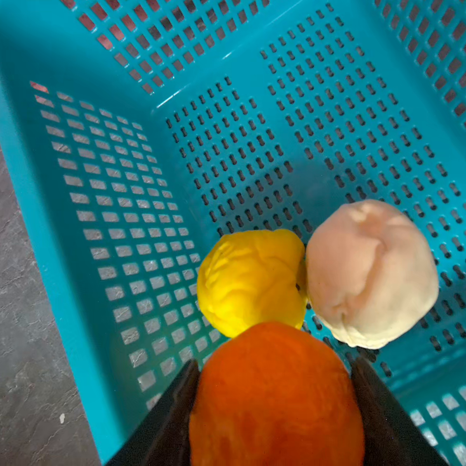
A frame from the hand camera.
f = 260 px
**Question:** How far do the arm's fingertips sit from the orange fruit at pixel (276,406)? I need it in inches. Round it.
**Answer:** The orange fruit at pixel (276,406) sits 1 inch from the gripper's fingertips.

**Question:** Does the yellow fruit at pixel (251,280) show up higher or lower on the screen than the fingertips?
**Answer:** In the image, the yellow fruit at pixel (251,280) appears higher than the fingertips.

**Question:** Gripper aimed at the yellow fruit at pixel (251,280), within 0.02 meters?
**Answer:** Yes

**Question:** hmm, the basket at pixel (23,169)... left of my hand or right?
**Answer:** To center on the basket at pixel (23,169), the arm must translate left.

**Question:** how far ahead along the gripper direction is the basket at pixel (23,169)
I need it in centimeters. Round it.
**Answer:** The fingertips would draw level with the basket at pixel (23,169) after a forward move of 6 centimeters.

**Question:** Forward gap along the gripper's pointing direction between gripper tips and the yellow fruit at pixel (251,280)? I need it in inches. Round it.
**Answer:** Ignoring sideways offset, the yellow fruit at pixel (251,280) is ahead of the fingertips along the approach axis by 2 inches.

